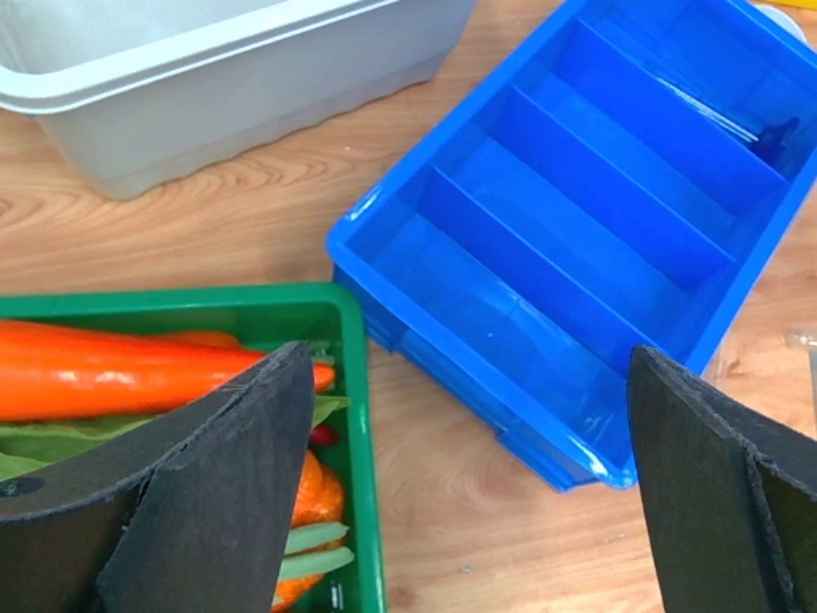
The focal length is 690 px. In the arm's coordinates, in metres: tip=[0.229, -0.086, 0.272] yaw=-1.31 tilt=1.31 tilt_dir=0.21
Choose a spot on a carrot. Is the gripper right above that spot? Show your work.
Carrot: pixel (8, 371)
Going straight down, the gripper lands at: (378, 477)
Offset right in the image ≈ -0.164 m
Offset up in the image ≈ 0.033 m
Image right, in the arm's axes = (cos(yaw), sin(yaw)) = (cos(-1.31), sin(-1.31)) = (0.258, -0.966)
Image up, in the arm's axes = (-sin(yaw), cos(yaw)) = (0.966, 0.258)
Move = offset right × image right + offset up × image up = -0.164 × (0.258, -0.966) + 0.033 × (0.966, 0.258) = (-0.010, 0.167) m
New position = tip + move = (0.229, -0.086) + (-0.010, 0.167) = (0.219, 0.081) m
Length of the move = √((-0.010)² + 0.167²) = 0.167 m
Lined up (within 0.02 m)? 0.167 ≥ 0.02, so no
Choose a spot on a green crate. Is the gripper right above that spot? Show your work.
Green crate: pixel (272, 315)
Going straight down, the gripper lands at: (378, 477)
Offset right in the image ≈ -0.061 m
Offset up in the image ≈ 0.081 m
Image right, in the arm's axes = (cos(yaw), sin(yaw)) = (cos(-1.31), sin(-1.31)) = (0.258, -0.966)
Image up, in the arm's axes = (-sin(yaw), cos(yaw)) = (0.966, 0.258)
Move = offset right × image right + offset up × image up = -0.061 × (0.258, -0.966) + 0.081 × (0.966, 0.258) = (0.063, 0.080) m
New position = tip + move = (0.229, -0.086) + (0.063, 0.080) = (0.292, -0.006) m
Length of the move = √(0.063² + 0.080²) = 0.102 m
Lined up (within 0.02 m)? 0.102 ≥ 0.02, so no
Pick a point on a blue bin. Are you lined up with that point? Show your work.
Blue bin: pixel (564, 237)
Going straight down, the gripper lands at: (378, 477)
Offset right in the image ≈ 0.120 m
Offset up in the image ≈ 0.170 m
Image right, in the arm's axes = (cos(yaw), sin(yaw)) = (cos(-1.31), sin(-1.31)) = (0.258, -0.966)
Image up, in the arm's axes = (-sin(yaw), cos(yaw)) = (0.966, 0.258)
Move = offset right × image right + offset up × image up = 0.120 × (0.258, -0.966) + 0.170 × (0.966, 0.258) = (0.195, -0.072) m
New position = tip + move = (0.229, -0.086) + (0.195, -0.072) = (0.424, -0.158) m
Length of the move = √(0.195² + (-0.072)²) = 0.208 m
Lined up (within 0.02 m)? 0.208 ≥ 0.02, so no
